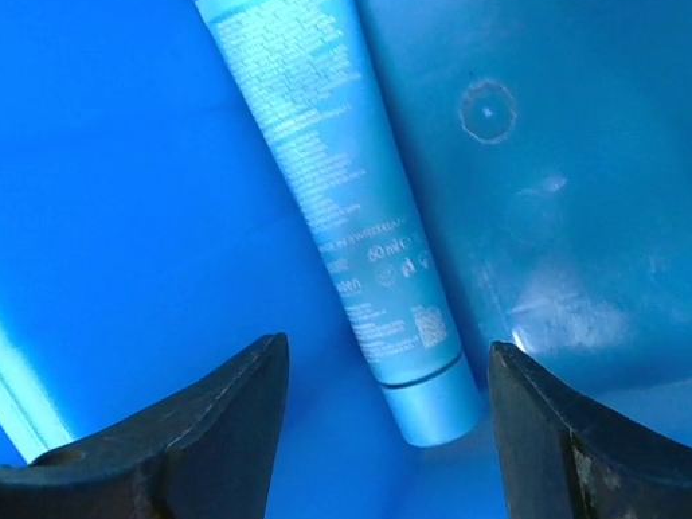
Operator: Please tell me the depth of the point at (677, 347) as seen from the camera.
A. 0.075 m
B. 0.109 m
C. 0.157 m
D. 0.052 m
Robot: C
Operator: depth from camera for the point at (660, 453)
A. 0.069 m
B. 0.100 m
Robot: A
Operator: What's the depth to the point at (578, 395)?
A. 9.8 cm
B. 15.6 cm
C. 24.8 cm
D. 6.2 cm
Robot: A
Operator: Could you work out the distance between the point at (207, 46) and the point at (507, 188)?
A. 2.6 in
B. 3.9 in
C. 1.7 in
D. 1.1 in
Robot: B
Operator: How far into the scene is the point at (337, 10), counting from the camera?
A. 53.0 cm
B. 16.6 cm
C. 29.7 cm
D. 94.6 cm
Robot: B
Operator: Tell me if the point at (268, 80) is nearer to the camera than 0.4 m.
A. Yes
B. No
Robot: A
